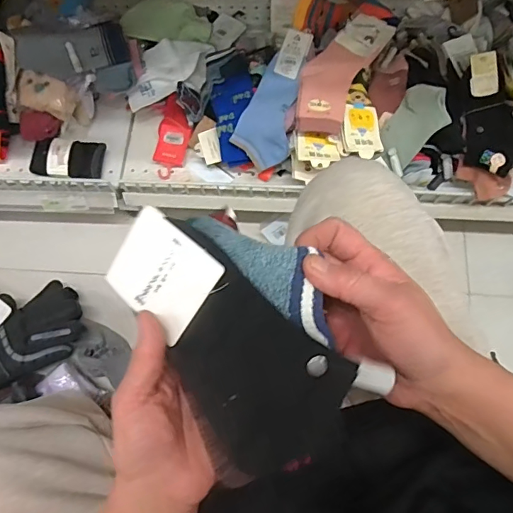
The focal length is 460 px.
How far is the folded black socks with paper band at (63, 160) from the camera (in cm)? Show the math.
Edges: (32, 155), (103, 162)
Real size ≈ 12.9 cm
Size in pixels = sqrt((103 - 32)^2 + (162 - 155)^2) = 71 px
Depth = focal length * real size / size in pixels = 460 * 12.9 / 71 = 83.6 cm
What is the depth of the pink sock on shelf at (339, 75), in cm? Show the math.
Edges: (367, 15), (303, 132)
Real size ≈ 21.3 cm
Size in pixels = sqrt((367 - 303)^2 + (132 - 15)^2) = 133 px
Depth = focal length * real size / size in pixels = 460 * 21.3 / 133 = 73.7 cm
